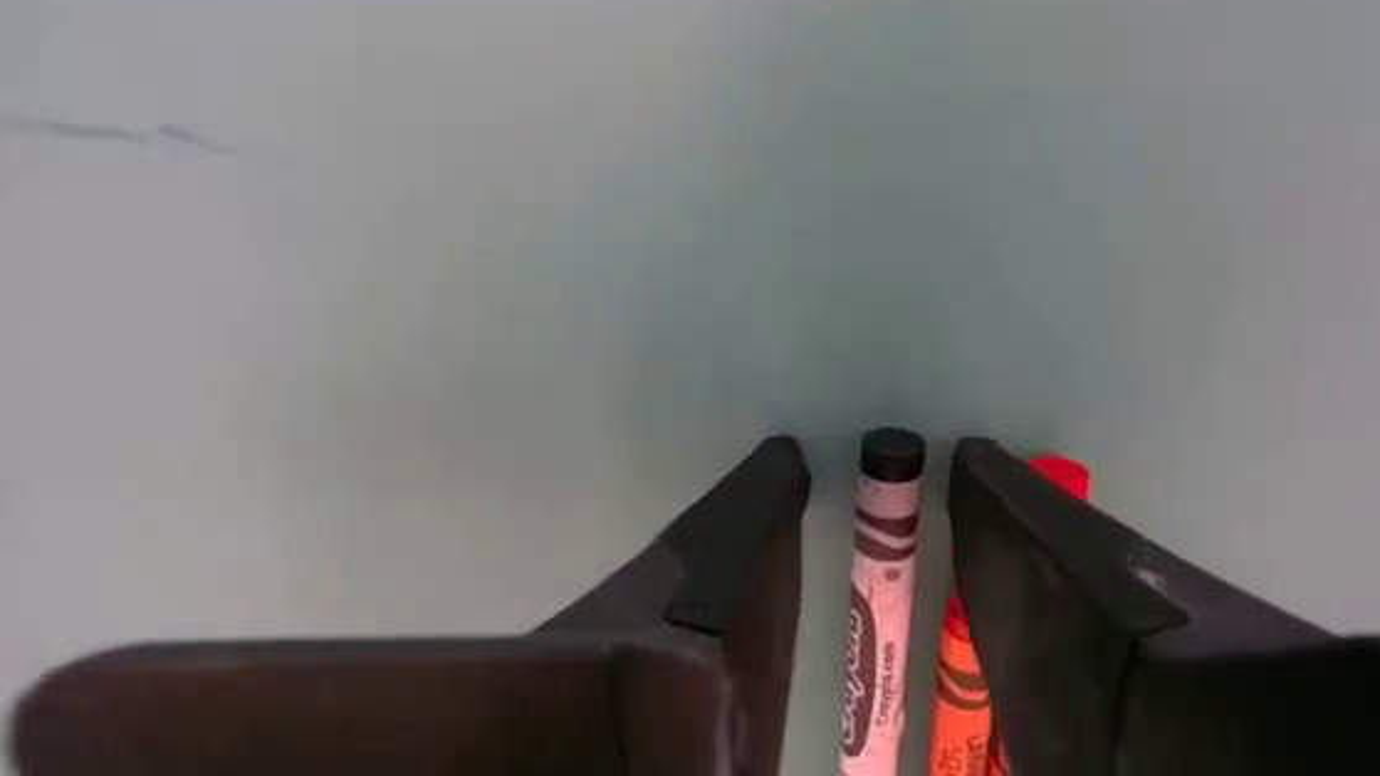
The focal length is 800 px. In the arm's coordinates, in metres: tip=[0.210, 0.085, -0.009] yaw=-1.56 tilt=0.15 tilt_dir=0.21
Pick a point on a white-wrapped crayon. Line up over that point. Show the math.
White-wrapped crayon: at (881, 591)
Where the gripper would land: (873, 477)
Offset right in the image ~ 0.001 m
Offset up in the image ~ -0.012 m
Image right, in the arm's axes = (cos(yaw), sin(yaw)) = (cos(-1.56), sin(-1.56)) = (0.011, -1.000)
Image up, in the arm's axes = (-sin(yaw), cos(yaw)) = (1.000, 0.011)
Move = offset right * image right + offset up * image up = 0.001 * (0.011, -1.000) + (-0.012) * (1.000, 0.011) = (-0.012, -0.001) m
New position = tip + move = (0.210, 0.085) + (-0.012, -0.001) = (0.198, 0.084) m
Length of the move = sqrt((-0.012)**2 + (-0.001)**2) = 0.012 m
Already lined up (within 0.02 m)? 0.012 < 0.02, so yes
